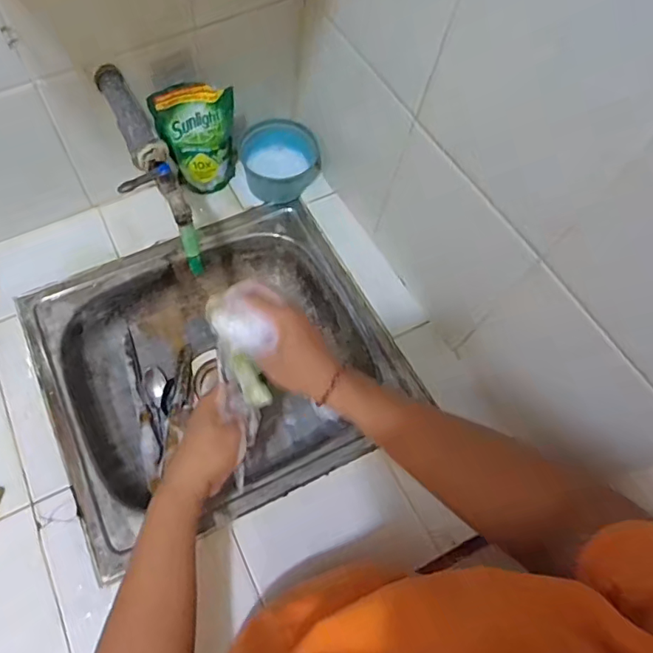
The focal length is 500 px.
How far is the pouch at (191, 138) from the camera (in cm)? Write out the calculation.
Edge pixels: (196, 82), (196, 193)
Actual size ≈ 15.2 cm
Size in the image = 193 - 82 = 111 px
Depth = focal length * actual size / size in the image = 500 * 15.2 / 111 = 68.5 cm
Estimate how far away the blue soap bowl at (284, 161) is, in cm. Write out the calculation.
Edge pixels: (279, 118), (279, 204)
Actual size ≈ 13.0 cm
Size in the image = 204 - 118 = 86 px
Depth = focal length * actual size / size in the image = 500 * 13.0 / 86 = 75.6 cm
